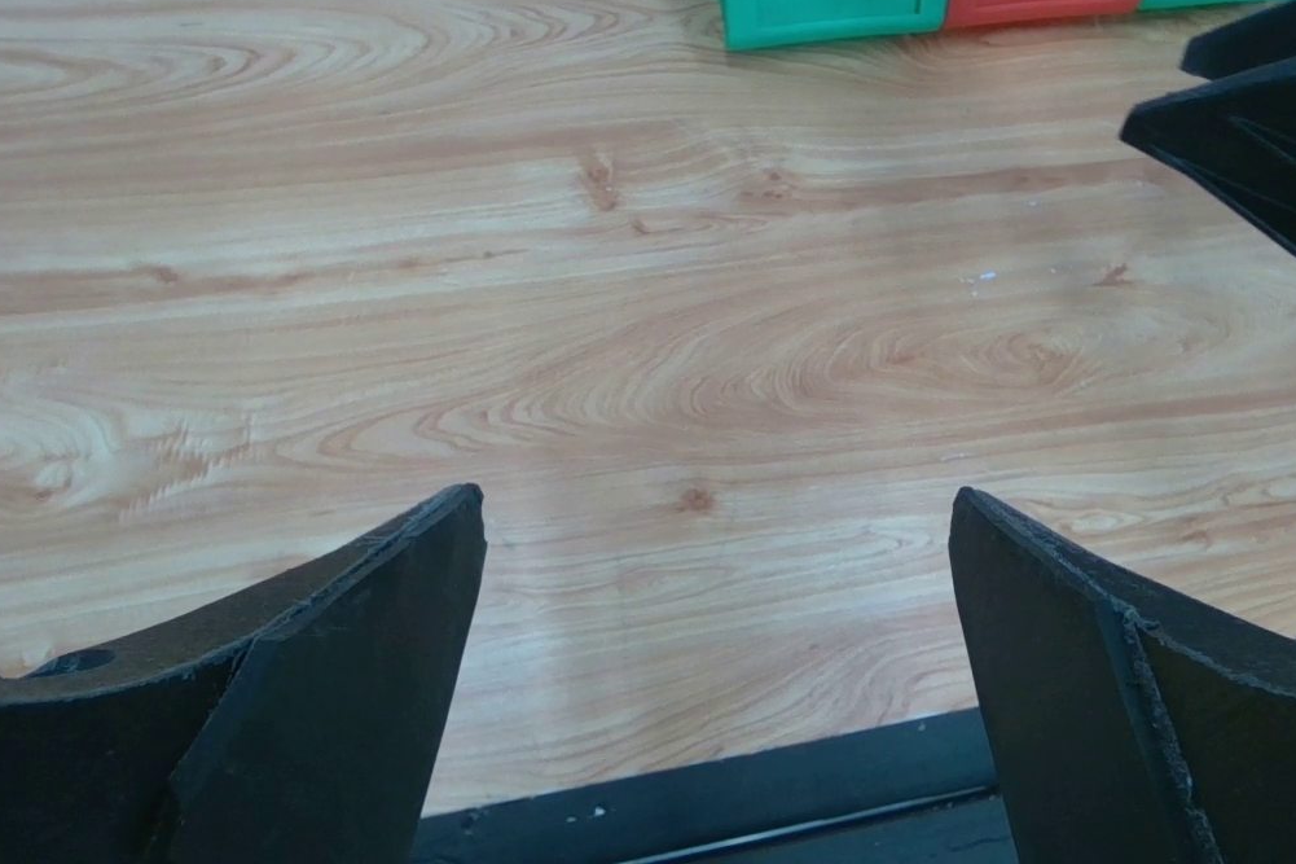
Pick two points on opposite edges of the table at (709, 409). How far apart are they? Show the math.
Actual size ≈ 39.3 cm
Edge pixels: (709, 1), (709, 758)
Apparent size = 758 - 1 = 757 px
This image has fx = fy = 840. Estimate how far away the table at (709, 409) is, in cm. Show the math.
Depth = focal length * actual size / apparent size = 840 * 39.3 / 757 = 43.6 cm
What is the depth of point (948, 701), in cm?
39.2
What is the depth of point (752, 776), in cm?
37.4
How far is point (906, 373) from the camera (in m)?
0.430
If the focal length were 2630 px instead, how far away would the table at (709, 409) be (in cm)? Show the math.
Depth = focal length * actual size / apparent size = 2630 * 39.3 / 757 = 136.5 cm
